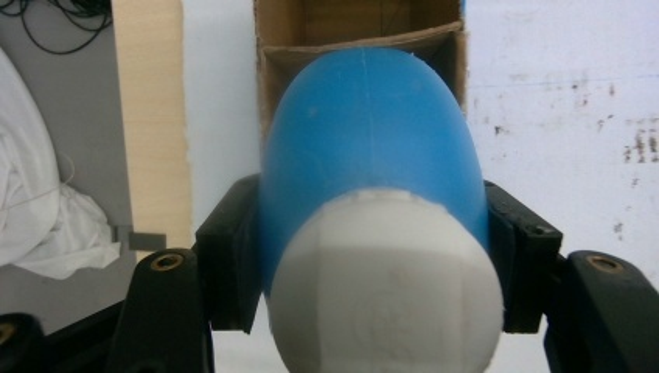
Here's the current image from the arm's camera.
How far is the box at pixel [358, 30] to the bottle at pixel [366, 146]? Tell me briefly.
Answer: roughly 11.1 inches
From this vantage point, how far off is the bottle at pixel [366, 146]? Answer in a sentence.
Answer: It's about 3.0 inches away.
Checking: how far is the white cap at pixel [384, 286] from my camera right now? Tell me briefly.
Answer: Around 2.2 inches.
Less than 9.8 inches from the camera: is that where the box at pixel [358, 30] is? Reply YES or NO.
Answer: NO
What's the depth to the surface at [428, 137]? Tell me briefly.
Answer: Roughly 3.1 inches from the viewpoint.
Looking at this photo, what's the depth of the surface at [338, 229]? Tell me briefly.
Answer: 2.4 inches or so.
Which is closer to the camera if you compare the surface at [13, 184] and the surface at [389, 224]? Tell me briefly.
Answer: Should be the surface at [389, 224].
